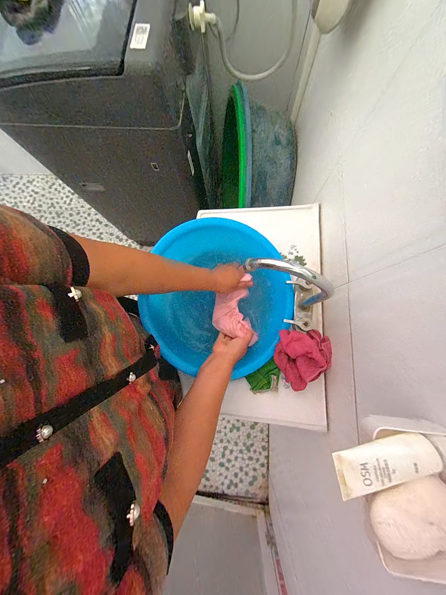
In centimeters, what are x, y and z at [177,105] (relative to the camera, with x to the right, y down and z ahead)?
(-12.9, -54.4, 54.5)

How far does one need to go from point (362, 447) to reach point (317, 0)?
2.395ft

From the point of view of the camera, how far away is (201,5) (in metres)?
0.470

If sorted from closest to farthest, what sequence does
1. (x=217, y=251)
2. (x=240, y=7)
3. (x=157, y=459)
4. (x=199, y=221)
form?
1. (x=157, y=459)
2. (x=199, y=221)
3. (x=217, y=251)
4. (x=240, y=7)

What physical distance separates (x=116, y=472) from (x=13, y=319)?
15.8 cm

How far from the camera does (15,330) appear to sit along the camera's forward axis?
0.146 m

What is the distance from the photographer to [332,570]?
701 mm

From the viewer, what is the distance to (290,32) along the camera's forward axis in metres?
0.672

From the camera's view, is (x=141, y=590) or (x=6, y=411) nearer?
(x=6, y=411)

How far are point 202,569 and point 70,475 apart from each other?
3.882 feet

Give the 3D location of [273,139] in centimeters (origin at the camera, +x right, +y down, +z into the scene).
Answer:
(19.7, -61.2, 74.4)

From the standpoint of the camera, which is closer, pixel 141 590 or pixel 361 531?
pixel 141 590

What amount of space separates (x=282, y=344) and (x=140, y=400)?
0.331m

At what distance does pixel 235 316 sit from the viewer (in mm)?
508

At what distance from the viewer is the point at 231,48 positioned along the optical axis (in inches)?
31.52

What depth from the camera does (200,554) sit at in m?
0.852

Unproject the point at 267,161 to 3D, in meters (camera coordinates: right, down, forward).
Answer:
(0.174, -0.534, 0.752)

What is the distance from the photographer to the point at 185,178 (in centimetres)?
83.2

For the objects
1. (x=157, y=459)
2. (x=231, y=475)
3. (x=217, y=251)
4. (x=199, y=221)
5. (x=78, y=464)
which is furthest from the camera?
(x=231, y=475)

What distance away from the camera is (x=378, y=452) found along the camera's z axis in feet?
0.633

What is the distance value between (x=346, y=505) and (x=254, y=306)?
99.8 cm

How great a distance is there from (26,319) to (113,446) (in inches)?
5.42
